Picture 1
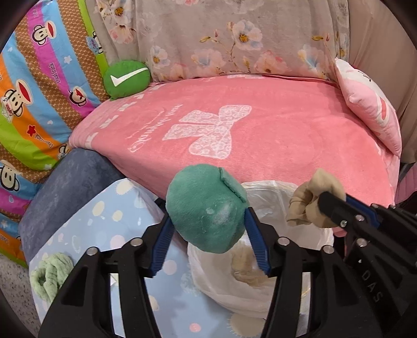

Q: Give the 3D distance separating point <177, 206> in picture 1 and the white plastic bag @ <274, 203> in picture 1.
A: 27.8 centimeters.
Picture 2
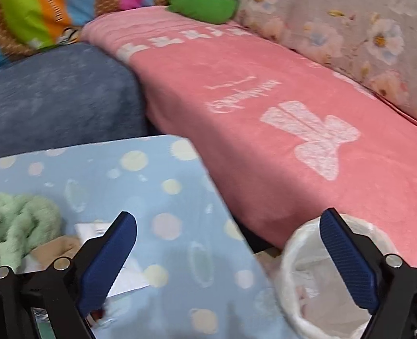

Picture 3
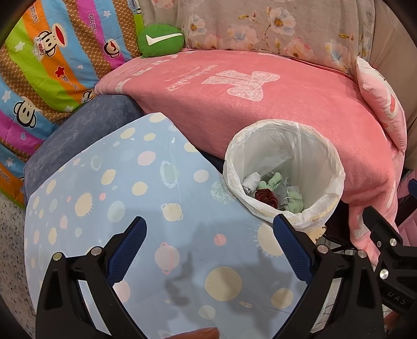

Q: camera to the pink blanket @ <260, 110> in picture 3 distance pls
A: 37.5 centimeters.
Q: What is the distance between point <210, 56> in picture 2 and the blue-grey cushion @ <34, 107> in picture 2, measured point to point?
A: 55.3 centimeters.
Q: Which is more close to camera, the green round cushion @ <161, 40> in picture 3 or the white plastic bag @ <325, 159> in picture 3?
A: The white plastic bag.
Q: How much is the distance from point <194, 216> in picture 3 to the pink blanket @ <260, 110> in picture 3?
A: 29.9 centimeters.
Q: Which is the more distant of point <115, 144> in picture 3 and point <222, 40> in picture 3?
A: Point <222, 40> in picture 3.
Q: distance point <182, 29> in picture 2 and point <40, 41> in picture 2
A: 57.5 centimeters.
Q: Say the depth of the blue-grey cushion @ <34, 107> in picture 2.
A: 50.6 centimeters.
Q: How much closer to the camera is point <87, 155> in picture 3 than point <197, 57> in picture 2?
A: 30.8 centimeters.
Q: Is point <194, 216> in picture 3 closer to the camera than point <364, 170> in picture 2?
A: Yep.
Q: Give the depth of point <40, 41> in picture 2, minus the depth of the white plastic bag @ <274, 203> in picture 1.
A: 32.5 centimeters.
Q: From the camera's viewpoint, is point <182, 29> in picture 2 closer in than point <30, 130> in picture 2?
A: Nope.
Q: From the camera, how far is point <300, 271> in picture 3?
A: 6.5 centimeters.
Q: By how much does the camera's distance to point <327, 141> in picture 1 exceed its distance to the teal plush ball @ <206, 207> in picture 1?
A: 23.8 centimeters.
